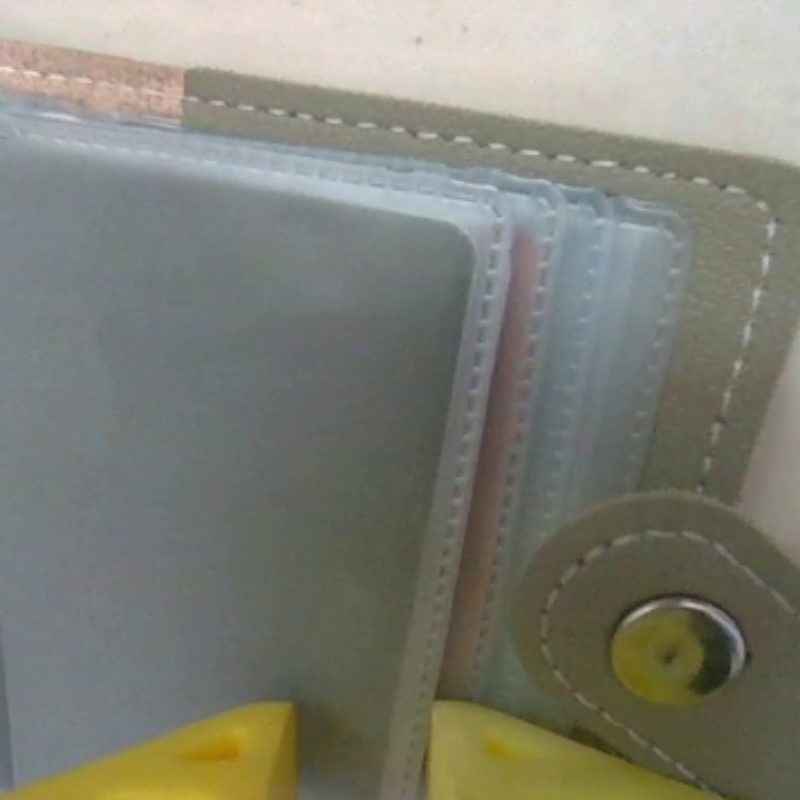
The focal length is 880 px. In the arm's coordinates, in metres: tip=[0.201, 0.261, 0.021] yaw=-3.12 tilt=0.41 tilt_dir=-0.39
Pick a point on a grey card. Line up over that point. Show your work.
Grey card: at (200, 478)
Spot straight below the gripper: (371, 732)
Error right in the image ≈ -0.019 m
Error up in the image ≈ 0.027 m
Image right, in the arm's axes = (cos(yaw), sin(yaw)) = (cos(-3.12), sin(-3.12)) = (-1.000, -0.022)
Image up, in the arm's axes = (-sin(yaw), cos(yaw)) = (0.022, -1.000)
Move = error right * image right + error up * image up = -0.019 * (-1.000, -0.022) + 0.027 * (0.022, -1.000) = (0.020, -0.027) m
Target = tip + move = (0.201, 0.261) + (0.020, -0.027) = (0.221, 0.234) m
Length of the move = sqrt(0.020^2 + (-0.027)^2) = 0.034 m
Lined up already (within 0.02 m)? 0.034 >= 0.02, so no
